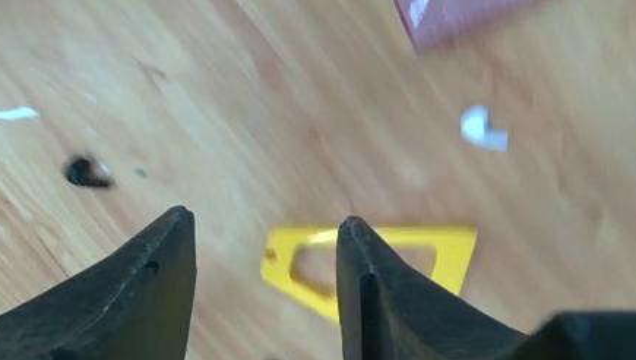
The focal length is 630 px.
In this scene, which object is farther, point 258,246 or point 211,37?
point 258,246

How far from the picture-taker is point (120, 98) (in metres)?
0.40

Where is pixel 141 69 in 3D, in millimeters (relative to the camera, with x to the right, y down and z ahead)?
(-113, -71, 394)

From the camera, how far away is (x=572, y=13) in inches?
14.94

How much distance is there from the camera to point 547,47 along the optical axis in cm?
38.4

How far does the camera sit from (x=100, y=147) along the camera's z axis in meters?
0.41

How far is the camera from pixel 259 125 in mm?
399

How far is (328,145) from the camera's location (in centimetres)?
40.0

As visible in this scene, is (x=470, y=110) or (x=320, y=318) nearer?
(x=470, y=110)

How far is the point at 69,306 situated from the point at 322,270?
12.93 inches

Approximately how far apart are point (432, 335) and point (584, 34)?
1.166 ft

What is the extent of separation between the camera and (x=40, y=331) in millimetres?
79

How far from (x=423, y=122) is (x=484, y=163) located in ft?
0.15

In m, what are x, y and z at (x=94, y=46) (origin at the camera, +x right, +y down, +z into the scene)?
(-0.144, -0.086, 0.392)

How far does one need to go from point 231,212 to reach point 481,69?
182mm

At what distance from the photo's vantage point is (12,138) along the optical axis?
40.6 cm

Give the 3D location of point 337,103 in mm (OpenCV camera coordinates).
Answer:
(12, -49, 395)

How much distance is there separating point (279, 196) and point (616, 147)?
0.21 metres

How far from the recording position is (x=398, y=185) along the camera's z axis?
40.4 cm

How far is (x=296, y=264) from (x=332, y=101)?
0.352 feet

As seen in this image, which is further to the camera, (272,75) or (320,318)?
(320,318)
